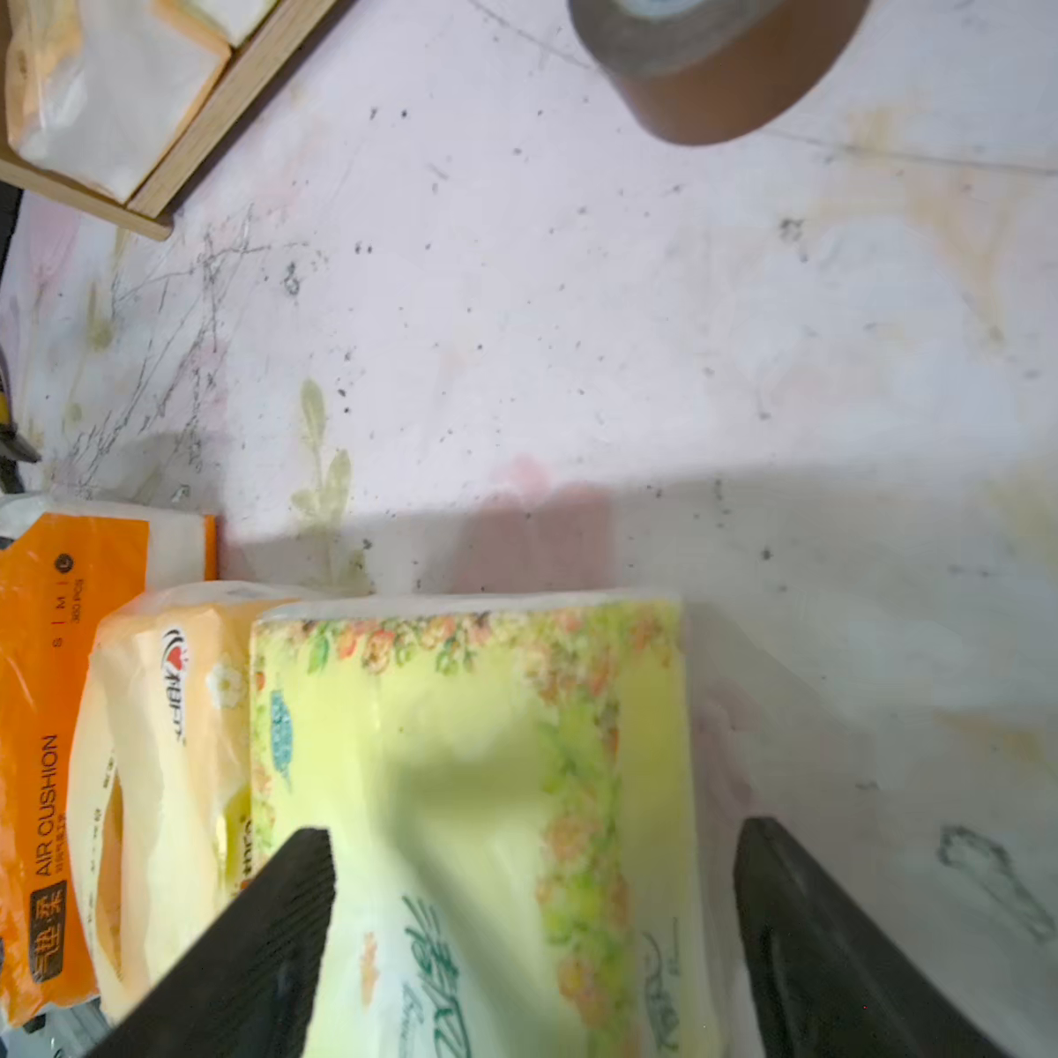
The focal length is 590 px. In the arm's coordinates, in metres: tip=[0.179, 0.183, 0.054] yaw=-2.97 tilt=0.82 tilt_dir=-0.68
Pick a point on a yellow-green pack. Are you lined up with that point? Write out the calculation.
Yellow-green pack: pixel (470, 734)
Where the gripper would land, going straight down: (533, 855)
Error right in the image ≈ -0.007 m
Error up in the image ≈ 0.017 m
Image right, in the arm's axes = (cos(yaw), sin(yaw)) = (cos(-2.97), sin(-2.97)) = (-0.985, -0.171)
Image up, in the arm's axes = (-sin(yaw), cos(yaw)) = (0.171, -0.985)
Move = error right × image right + error up × image up = -0.007 × (-0.985, -0.171) + 0.017 × (0.171, -0.985) = (0.010, -0.016) m
Target = tip + move = (0.179, 0.183) + (0.010, -0.016) = (0.189, 0.167) m
Length of the move = √(0.010² + (-0.016)²) = 0.019 m
Lined up (within 0.02 m)? 0.019 < 0.02, so yes
